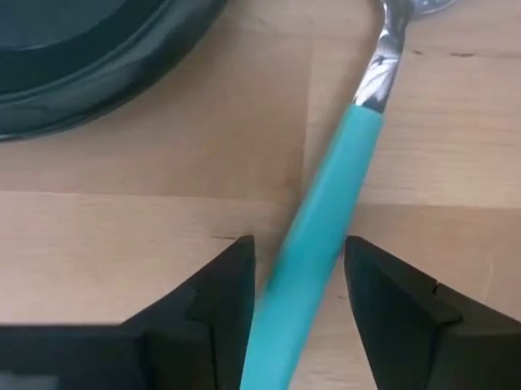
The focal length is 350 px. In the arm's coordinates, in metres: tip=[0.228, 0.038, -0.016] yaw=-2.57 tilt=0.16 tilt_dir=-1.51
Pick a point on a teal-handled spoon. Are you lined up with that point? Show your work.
Teal-handled spoon: pixel (332, 185)
Spot straight below the gripper: (305, 253)
Offset right in the image ~ 0.005 m
Offset up in the image ~ 0.023 m
Image right, in the arm's axes = (cos(yaw), sin(yaw)) = (cos(-2.57), sin(-2.57)) = (-0.841, -0.541)
Image up, in the arm's axes = (-sin(yaw), cos(yaw)) = (0.541, -0.841)
Move = offset right * image right + offset up * image up = 0.005 * (-0.841, -0.541) + 0.023 * (0.541, -0.841) = (0.008, -0.022) m
New position = tip + move = (0.228, 0.038) + (0.008, -0.022) = (0.236, 0.016) m
Distance to move = sqrt(0.008**2 + (-0.022)**2) = 0.023 m
Lined up (within 0.02 m)? 0.023 >= 0.02, so no
